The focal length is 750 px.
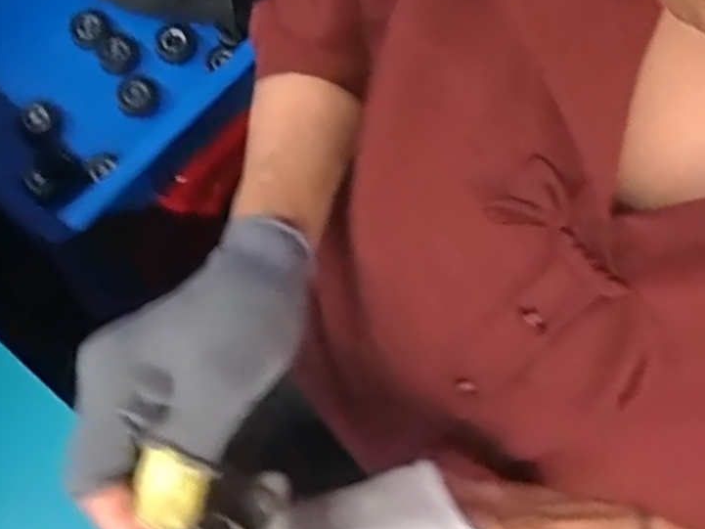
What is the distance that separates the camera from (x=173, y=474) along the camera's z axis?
29.3cm

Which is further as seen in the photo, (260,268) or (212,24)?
(212,24)

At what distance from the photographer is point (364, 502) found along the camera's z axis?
338 mm

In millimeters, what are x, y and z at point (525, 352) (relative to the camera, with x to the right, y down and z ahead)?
(74, 37, 324)

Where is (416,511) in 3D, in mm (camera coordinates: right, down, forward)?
(27, 105, 324)

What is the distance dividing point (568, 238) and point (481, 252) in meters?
0.058

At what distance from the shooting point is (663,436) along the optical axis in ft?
0.940

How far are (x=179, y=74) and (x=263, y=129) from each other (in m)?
0.335

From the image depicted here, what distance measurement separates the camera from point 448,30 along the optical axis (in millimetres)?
269

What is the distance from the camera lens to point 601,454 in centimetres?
32.0

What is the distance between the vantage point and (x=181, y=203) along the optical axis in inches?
27.96

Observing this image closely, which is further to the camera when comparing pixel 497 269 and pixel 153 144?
pixel 153 144

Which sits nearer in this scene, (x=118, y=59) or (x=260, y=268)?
(x=260, y=268)

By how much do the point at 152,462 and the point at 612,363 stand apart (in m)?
0.179

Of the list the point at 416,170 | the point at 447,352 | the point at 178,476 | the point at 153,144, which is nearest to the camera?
the point at 178,476

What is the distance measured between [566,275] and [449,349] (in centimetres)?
10.4

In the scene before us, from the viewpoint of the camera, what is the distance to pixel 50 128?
672mm

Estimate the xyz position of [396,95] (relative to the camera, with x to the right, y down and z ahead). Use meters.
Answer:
(0.018, -0.069, 0.307)

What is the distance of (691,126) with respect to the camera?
9.25 inches

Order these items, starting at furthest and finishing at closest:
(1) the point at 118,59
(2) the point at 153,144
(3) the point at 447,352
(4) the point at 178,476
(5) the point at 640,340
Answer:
(1) the point at 118,59, (2) the point at 153,144, (3) the point at 447,352, (4) the point at 178,476, (5) the point at 640,340

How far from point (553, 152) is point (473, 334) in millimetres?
115

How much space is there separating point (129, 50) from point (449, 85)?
0.509 m

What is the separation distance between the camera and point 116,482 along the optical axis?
294 millimetres
